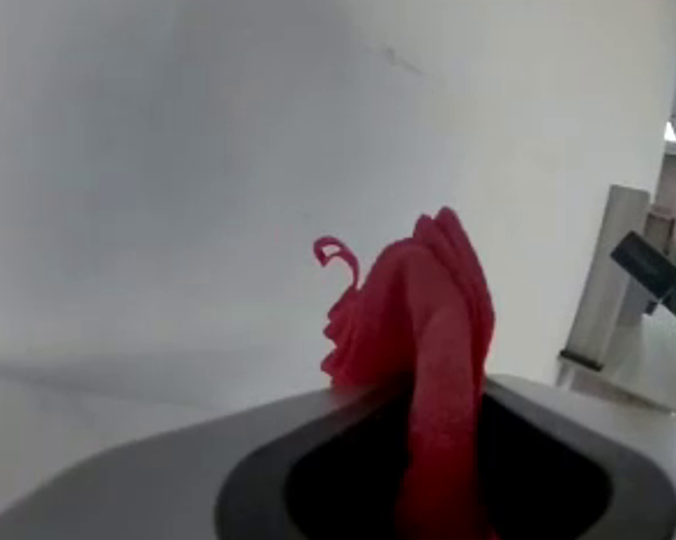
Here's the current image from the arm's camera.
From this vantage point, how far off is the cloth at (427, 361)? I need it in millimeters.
90 mm
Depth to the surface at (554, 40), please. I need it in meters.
0.457 m
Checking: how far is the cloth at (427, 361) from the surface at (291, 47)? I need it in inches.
11.9 in
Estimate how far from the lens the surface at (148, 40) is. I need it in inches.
9.0 in
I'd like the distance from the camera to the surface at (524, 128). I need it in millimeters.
495 mm
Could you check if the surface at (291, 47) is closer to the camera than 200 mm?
No
